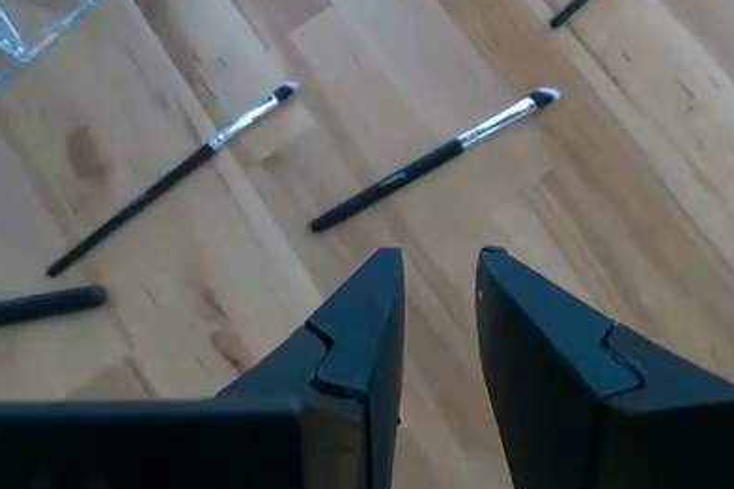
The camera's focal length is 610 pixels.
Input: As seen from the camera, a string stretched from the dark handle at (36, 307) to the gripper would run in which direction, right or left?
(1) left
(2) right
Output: 2
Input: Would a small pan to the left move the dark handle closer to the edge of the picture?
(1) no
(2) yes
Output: 1
